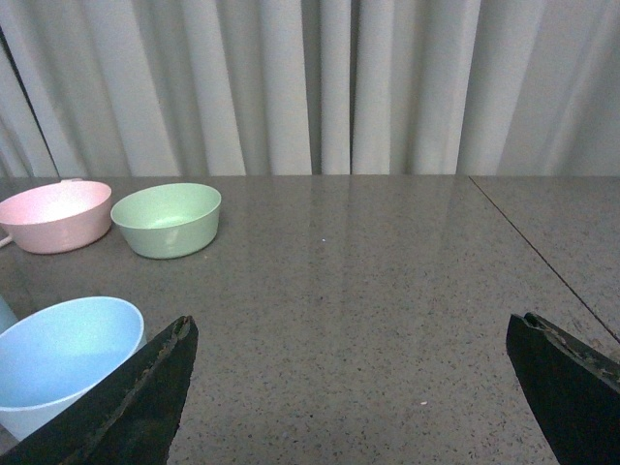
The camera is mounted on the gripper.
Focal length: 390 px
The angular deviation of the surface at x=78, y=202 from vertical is 31°.
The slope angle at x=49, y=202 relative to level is 63°.
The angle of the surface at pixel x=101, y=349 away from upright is 16°.
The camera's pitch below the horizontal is 29°.
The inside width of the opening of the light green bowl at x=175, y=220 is 11.5 centimetres.
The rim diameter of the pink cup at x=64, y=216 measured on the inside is 11.0 centimetres.
